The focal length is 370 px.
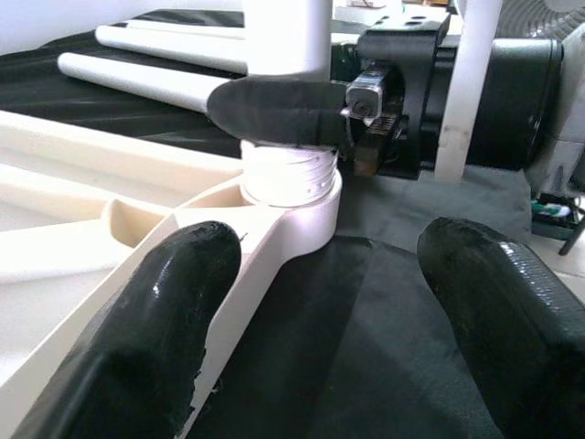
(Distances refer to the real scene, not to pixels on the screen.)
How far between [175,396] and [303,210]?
0.121 meters

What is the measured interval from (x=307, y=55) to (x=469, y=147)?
2.62 inches

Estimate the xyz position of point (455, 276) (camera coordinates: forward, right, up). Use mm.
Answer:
(81, 35, -13)

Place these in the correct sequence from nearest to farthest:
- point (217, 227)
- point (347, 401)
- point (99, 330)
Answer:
point (99, 330)
point (217, 227)
point (347, 401)

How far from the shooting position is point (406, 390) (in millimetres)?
138

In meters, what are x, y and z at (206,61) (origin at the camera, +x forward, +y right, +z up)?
(0.353, -0.085, 0.149)

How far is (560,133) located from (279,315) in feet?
0.414

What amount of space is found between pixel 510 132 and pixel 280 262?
0.384 feet

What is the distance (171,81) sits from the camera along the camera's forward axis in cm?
29.9

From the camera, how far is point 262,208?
0.583 ft

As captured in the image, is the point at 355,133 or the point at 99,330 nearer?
the point at 99,330

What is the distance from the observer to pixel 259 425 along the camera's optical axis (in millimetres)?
131

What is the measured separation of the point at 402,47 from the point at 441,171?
0.043m

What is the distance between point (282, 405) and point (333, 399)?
0.019 m

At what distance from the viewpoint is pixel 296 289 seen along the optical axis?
183 mm

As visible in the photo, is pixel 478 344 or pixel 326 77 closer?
pixel 478 344

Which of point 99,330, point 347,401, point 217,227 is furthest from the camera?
point 347,401

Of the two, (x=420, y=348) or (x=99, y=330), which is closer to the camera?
(x=99, y=330)

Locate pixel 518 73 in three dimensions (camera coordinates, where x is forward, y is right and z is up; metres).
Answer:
(0.110, 0.067, 0.043)

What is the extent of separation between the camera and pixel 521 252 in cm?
7.2

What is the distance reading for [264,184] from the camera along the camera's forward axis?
0.174 metres

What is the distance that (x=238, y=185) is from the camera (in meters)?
0.194

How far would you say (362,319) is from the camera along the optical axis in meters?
0.166
